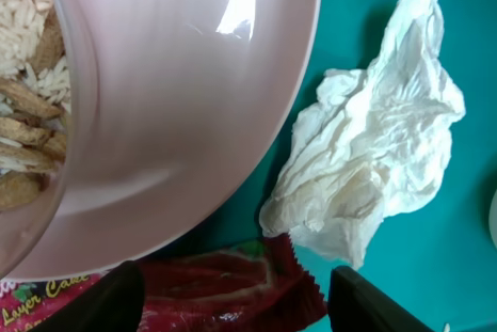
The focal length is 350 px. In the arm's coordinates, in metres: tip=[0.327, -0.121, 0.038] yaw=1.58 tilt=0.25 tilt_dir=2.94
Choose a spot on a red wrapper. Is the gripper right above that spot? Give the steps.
Red wrapper: at (214, 283)
Where the gripper would land: (230, 222)
Offset right in the picture ≈ -0.005 m
Offset up in the picture ≈ -0.010 m
Picture right, in the arm's axes = (cos(yaw), sin(yaw)) = (cos(1.58), sin(1.58)) = (-0.009, 1.000)
Picture up, in the arm's axes = (-sin(yaw), cos(yaw)) = (-1.000, -0.009)
Move = offset right * picture right + offset up * picture up = -0.005 * (-0.009, 1.000) + (-0.010) * (-1.000, -0.009) = (0.010, -0.005) m
Goal = tip + move = (0.327, -0.121) + (0.010, -0.005) = (0.337, -0.126) m
Length of the move = sqrt(0.010^2 + (-0.005)^2) = 0.011 m
Lined up (within 0.02 m)? 0.011 < 0.02, so yes
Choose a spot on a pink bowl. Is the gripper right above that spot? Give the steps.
Pink bowl: at (174, 103)
Where the gripper would land: (230, 222)
Offset right in the picture ≈ -0.020 m
Offset up in the picture ≈ 0.045 m
Picture right, in the arm's axes = (cos(yaw), sin(yaw)) = (cos(1.58), sin(1.58)) = (-0.009, 1.000)
Picture up, in the arm's axes = (-sin(yaw), cos(yaw)) = (-1.000, -0.009)
Move = offset right * picture right + offset up * picture up = -0.020 * (-0.009, 1.000) + 0.045 * (-1.000, -0.009) = (-0.045, -0.020) m
Goal = tip + move = (0.327, -0.121) + (-0.045, -0.020) = (0.282, -0.141) m
Length of the move = sqrt((-0.045)^2 + (-0.020)^2) = 0.049 m
Lined up (within 0.02 m)? 0.049 >= 0.02, so no
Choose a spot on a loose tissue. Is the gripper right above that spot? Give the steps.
Loose tissue: at (377, 156)
Where the gripper would land: (230, 222)
Offset right in the picture ≈ 0.047 m
Offset up in the picture ≈ 0.030 m
Picture right, in the arm's axes = (cos(yaw), sin(yaw)) = (cos(1.58), sin(1.58)) = (-0.009, 1.000)
Picture up, in the arm's axes = (-sin(yaw), cos(yaw)) = (-1.000, -0.009)
Move = offset right * picture right + offset up * picture up = 0.047 * (-0.009, 1.000) + 0.030 * (-1.000, -0.009) = (-0.030, 0.047) m
Goal = tip + move = (0.327, -0.121) + (-0.030, 0.047) = (0.297, -0.074) m
Length of the move = sqrt((-0.030)^2 + 0.047^2) = 0.056 m
Lined up (within 0.02 m)? 0.056 >= 0.02, so no
